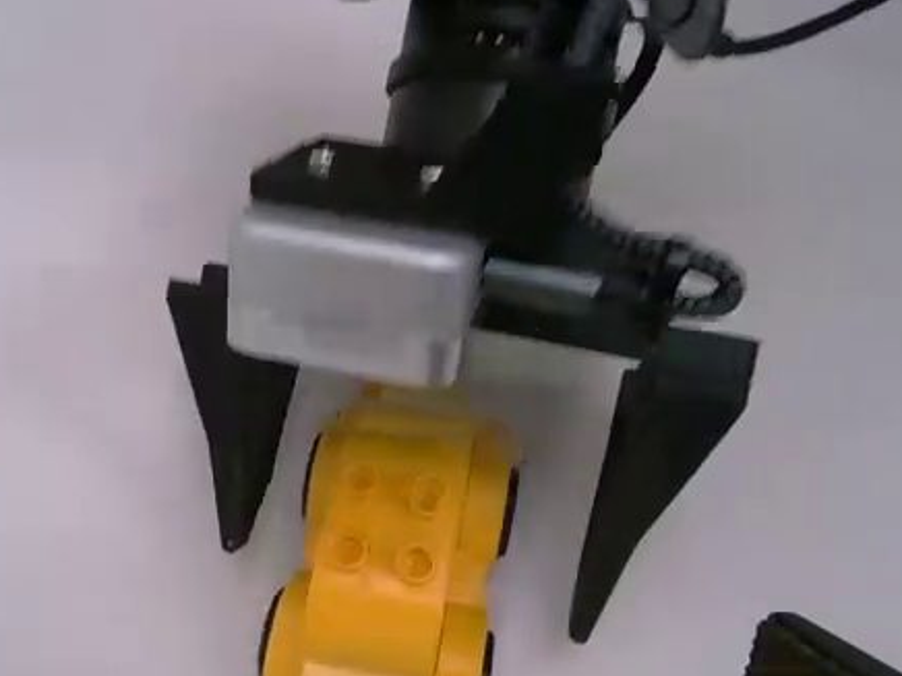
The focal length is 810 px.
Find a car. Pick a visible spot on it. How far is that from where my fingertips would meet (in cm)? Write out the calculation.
Where the fingertips would meet: at (359, 664), depth ≈ 9.5 cm
Car: at (375, 592), depth ≈ 20.0 cm
Ahead = object depth - fingertip depth = 20.0 - 9.5 = 10.5 cm
Right of the fingertips ≈ 0.5 cm
Down from the fingertips ≈ 2.0 cm
Straight-line distance = √(ahead² + right² + down²) = √(10.5² + 0.5² + 2.0²) = 10.7 cm
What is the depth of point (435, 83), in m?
0.19
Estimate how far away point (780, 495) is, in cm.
25.1
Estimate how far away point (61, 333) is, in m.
0.29
